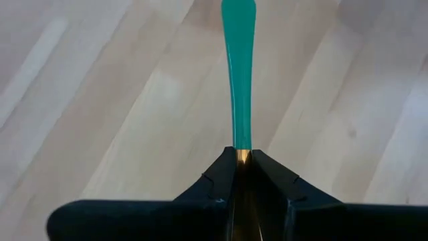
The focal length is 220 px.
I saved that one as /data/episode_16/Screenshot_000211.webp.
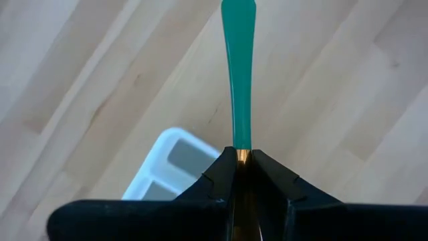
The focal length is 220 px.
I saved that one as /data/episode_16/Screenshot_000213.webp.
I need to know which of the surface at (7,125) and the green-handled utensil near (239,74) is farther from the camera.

the surface at (7,125)

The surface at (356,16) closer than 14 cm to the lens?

no

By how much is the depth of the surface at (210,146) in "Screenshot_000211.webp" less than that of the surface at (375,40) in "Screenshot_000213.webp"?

6.1 cm

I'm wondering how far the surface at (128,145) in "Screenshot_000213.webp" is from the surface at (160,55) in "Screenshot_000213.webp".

12.3 cm

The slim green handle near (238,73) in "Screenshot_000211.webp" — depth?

11.8 cm

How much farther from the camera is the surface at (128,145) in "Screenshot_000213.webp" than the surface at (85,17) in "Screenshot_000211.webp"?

8.9 cm

